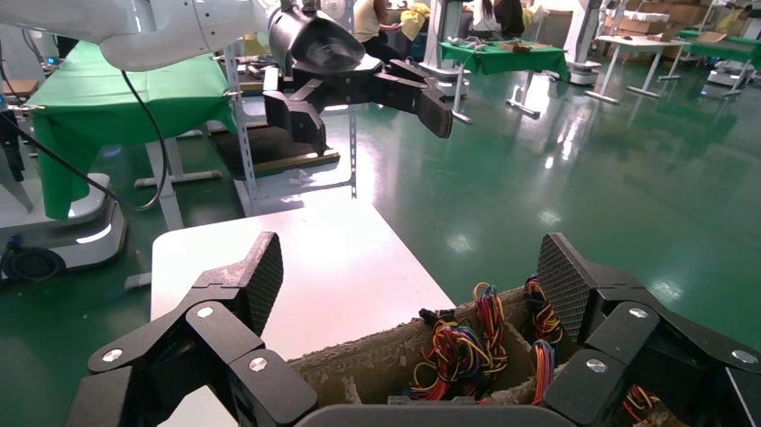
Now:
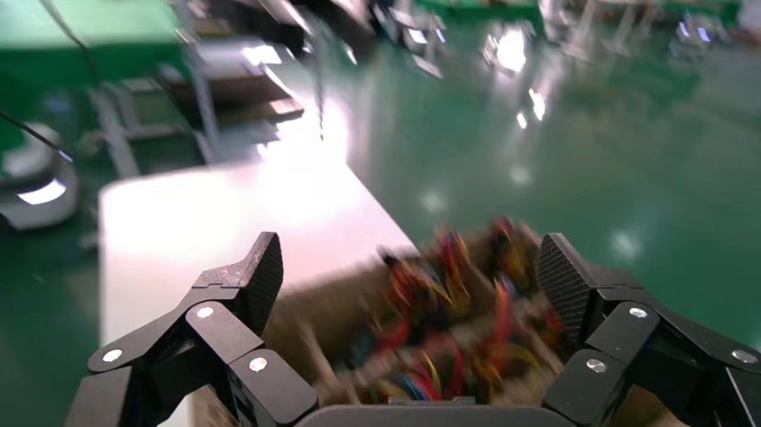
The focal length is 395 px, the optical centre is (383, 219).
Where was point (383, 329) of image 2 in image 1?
[422, 386]
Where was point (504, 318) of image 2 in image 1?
[542, 374]
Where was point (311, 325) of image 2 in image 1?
[351, 380]
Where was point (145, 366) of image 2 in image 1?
on the gripper
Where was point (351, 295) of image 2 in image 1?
[390, 351]
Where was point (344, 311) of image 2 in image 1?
[383, 366]
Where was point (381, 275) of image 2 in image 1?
[419, 329]
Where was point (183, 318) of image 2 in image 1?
on the gripper
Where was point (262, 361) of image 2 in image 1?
on the gripper
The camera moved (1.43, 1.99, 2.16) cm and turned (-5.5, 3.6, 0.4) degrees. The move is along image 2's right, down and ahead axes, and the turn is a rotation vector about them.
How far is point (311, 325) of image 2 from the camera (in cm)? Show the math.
Same point in image 1: (351, 380)
Lens distortion: small
Corrected for the turn = (351, 380) rotated by (5.5, -3.6, -0.4) degrees = (328, 339)
Disparity in x = 328 - 311 = 17 px
Pixels from centre = 328 - 383 = -55 px
Depth = (focal length × move right - pixels from centre × move ahead) / disparity = (395 × 1.43 - (-55) × 2.16) / 17 = (564.85 - (-118.8)) / 17 = 683.65 / 17 = 40.2 cm
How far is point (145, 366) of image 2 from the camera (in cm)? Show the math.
Same point in image 1: it moves with the camera, so can't triangulate
Estimated depth ≈ 8.5 cm
